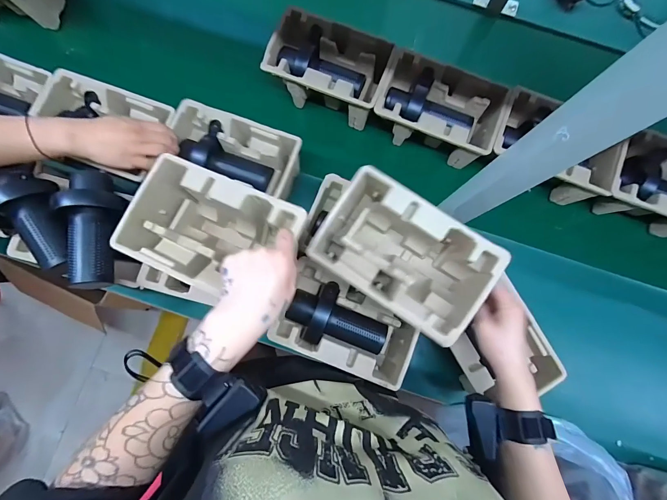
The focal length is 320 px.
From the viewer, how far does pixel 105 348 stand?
134.7cm

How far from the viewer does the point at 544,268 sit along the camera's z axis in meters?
0.88

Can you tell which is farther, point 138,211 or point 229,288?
point 138,211

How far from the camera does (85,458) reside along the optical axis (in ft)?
0.89

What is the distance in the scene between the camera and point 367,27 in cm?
85.7

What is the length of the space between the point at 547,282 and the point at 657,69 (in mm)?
842

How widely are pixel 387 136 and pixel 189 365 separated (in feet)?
1.86

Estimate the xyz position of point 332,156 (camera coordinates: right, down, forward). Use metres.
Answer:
(-0.001, -0.215, 0.725)

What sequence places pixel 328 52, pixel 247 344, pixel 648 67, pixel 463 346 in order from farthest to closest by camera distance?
pixel 328 52
pixel 463 346
pixel 247 344
pixel 648 67

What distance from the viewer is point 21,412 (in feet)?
4.25

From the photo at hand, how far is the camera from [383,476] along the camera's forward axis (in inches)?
9.10

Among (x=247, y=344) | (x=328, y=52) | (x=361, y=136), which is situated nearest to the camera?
(x=247, y=344)

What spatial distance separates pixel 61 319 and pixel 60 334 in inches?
2.49

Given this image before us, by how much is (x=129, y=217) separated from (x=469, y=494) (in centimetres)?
46.9

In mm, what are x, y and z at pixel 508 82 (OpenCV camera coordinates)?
(452, -434, 816)

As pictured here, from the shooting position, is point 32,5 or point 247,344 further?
point 32,5

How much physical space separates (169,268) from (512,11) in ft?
2.91

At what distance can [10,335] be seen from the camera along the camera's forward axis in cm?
132.3

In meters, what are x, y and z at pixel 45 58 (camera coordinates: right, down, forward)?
(-0.657, -0.436, 0.719)

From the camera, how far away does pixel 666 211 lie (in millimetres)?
543

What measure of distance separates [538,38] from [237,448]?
949mm

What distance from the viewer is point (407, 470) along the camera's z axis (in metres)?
0.24

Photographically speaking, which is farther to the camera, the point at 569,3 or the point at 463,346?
the point at 569,3
